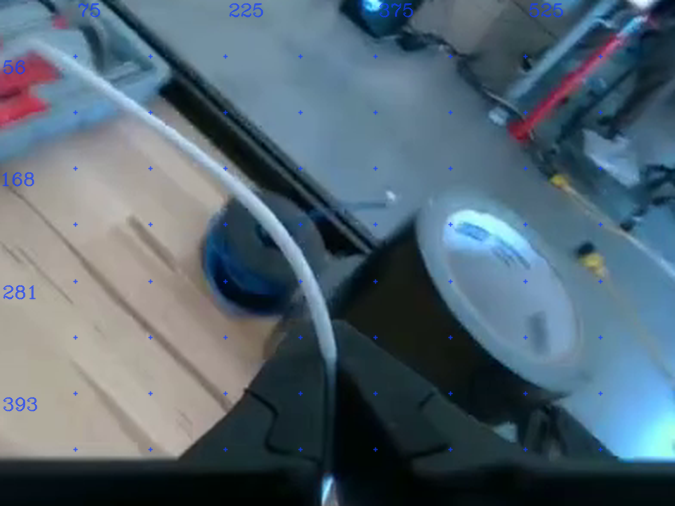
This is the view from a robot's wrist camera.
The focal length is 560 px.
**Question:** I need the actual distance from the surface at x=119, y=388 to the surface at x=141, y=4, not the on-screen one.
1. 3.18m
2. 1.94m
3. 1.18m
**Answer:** 2

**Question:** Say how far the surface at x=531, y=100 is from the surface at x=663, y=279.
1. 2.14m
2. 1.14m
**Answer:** 2

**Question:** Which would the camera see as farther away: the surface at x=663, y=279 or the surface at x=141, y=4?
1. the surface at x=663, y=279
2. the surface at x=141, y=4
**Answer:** 1

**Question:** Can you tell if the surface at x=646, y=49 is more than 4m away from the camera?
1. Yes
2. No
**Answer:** 2

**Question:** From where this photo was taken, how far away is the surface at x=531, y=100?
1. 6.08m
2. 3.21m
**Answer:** 2

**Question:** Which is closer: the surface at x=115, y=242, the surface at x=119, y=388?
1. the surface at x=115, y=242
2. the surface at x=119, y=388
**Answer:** 2

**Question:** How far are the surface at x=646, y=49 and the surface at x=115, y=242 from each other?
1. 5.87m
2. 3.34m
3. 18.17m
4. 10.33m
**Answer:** 2

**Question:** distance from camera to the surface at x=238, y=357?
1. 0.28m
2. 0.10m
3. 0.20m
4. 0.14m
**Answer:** 1

